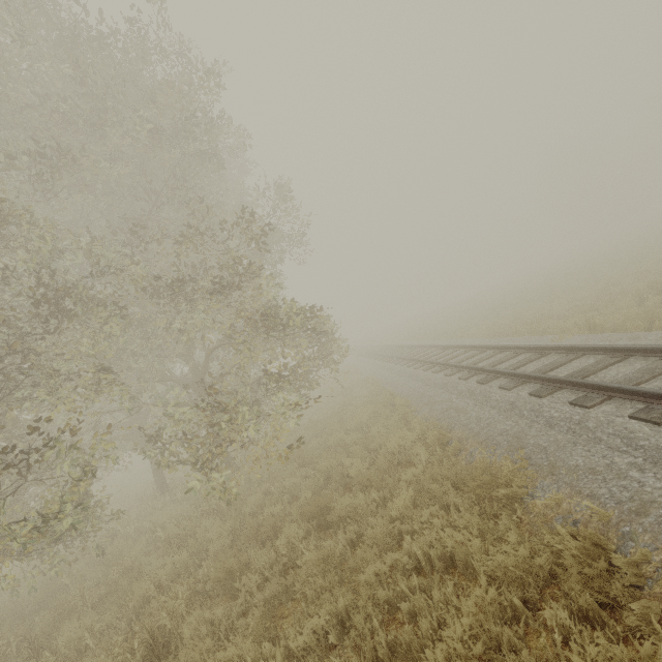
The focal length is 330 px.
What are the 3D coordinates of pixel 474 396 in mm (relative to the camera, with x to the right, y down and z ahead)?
(3608, 1654, 8336)

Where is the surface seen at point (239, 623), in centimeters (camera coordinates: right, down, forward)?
(-129, 413, 468)

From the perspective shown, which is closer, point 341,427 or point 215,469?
point 215,469

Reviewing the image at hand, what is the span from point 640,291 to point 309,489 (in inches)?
513

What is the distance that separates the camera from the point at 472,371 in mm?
9898

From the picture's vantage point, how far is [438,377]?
1131 cm

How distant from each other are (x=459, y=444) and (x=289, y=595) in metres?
4.09

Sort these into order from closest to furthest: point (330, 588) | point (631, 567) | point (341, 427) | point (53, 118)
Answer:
1. point (631, 567)
2. point (330, 588)
3. point (53, 118)
4. point (341, 427)

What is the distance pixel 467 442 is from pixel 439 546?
2.67 m

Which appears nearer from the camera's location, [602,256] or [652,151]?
[602,256]

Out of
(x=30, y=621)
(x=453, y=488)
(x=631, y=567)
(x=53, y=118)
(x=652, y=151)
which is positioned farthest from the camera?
(x=652, y=151)

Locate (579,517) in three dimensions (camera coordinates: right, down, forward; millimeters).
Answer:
(2874, 2157, 3824)

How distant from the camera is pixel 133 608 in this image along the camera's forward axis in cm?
597

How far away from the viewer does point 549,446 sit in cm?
510

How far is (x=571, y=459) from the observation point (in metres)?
4.59

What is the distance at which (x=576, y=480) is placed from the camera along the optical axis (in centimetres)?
418

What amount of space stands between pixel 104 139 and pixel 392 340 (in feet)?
93.3

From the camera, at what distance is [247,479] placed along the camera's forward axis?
10555mm

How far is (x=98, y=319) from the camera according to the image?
6.35 metres

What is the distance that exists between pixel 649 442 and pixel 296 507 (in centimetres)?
572

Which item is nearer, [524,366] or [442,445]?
[442,445]

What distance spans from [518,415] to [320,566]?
4529 mm

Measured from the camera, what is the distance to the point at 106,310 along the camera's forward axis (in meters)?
6.50
